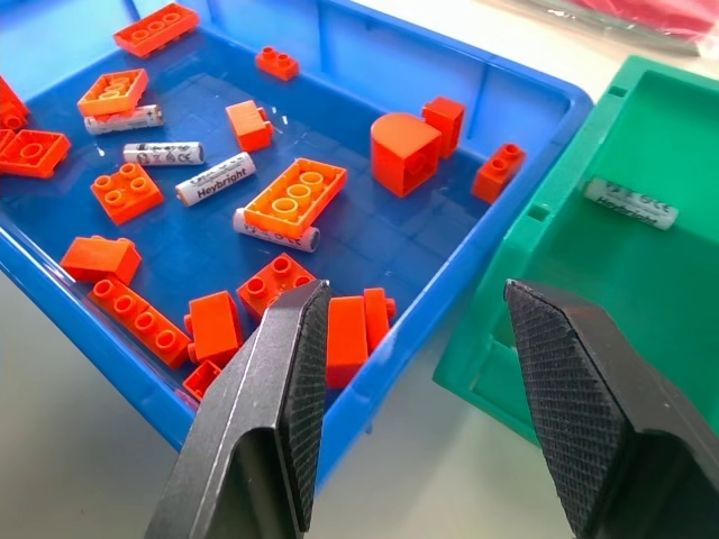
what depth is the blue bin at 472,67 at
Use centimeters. 24.0 cm
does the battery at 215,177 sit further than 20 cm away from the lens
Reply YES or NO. YES
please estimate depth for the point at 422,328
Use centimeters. 15.5 cm
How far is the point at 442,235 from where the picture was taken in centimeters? 24.3 cm
